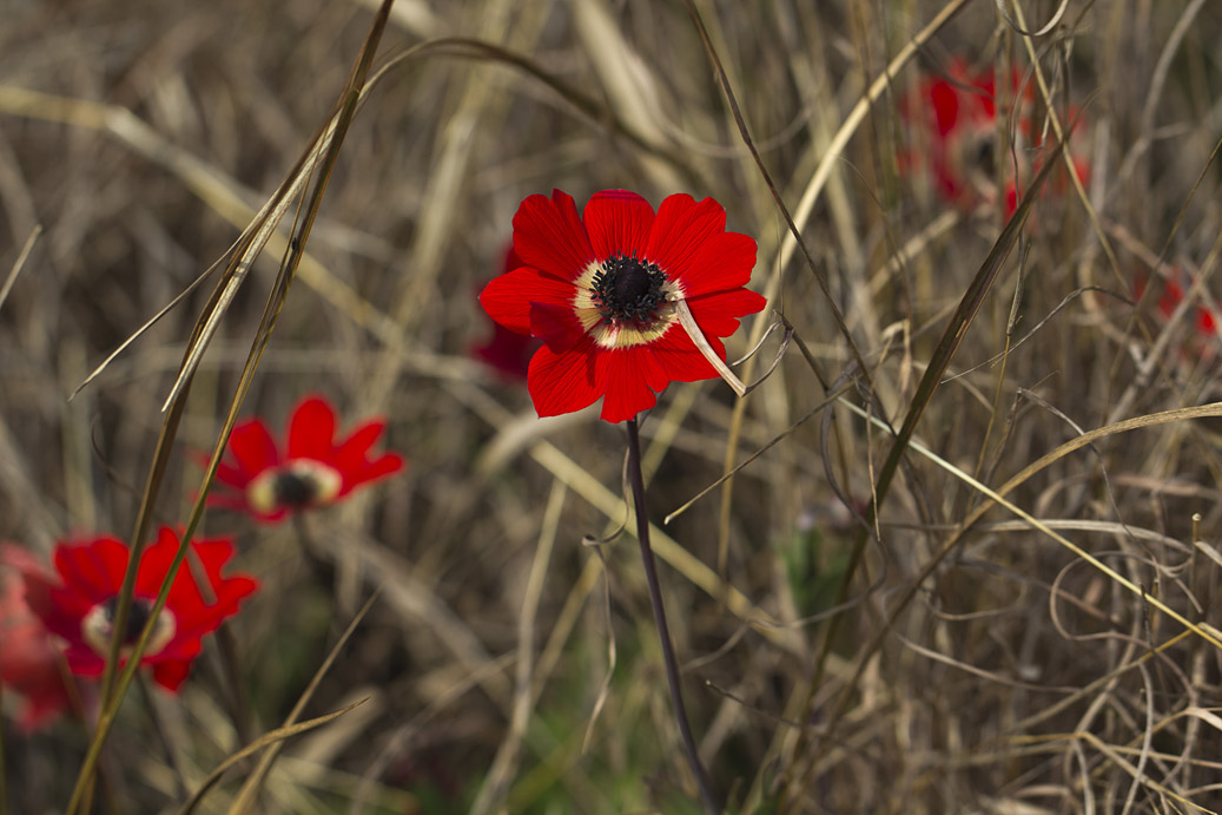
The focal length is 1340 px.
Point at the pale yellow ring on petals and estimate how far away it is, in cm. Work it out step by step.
Location: (614, 328)
Edges: (573, 308), (678, 321)
Span in the image = sqrt((678 - 573)**2 + (321 - 308)**2) = 106 px
Actual span ~ 2.0 cm
Depth = focal length * actual span / span in the image = 1340 * 2.0 / 106 = 25.3 cm
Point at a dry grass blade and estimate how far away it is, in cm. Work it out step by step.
Location: (918, 408)
Edges: (786, 784), (1059, 143)
Span in the image = sqrt((1059 - 786)**2 + (784 - 143)**2) = 697 px
Actual span ~ 12.4 cm
Depth = focal length * actual span / span in the image = 1340 * 12.4 / 697 = 23.8 cm
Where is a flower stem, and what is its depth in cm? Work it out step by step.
Location: (662, 618)
Edges: (626, 424), (711, 813)
Span in the image = sqrt((711 - 626)**2 + (813 - 424)**2) = 398 px
Actual span ~ 7.1 cm
Depth = focal length * actual span / span in the image = 1340 * 7.1 / 398 = 23.9 cm
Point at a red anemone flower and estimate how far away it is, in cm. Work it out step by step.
Location: (621, 295)
Edges: (506, 327), (753, 256)
Span in the image = sqrt((753 - 506)**2 + (327 - 256)**2) = 257 px
Actual span ~ 4.7 cm
Depth = focal length * actual span / span in the image = 1340 * 4.7 / 257 = 24.5 cm
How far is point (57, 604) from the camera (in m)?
0.31
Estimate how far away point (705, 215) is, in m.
0.24
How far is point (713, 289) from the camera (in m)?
0.24
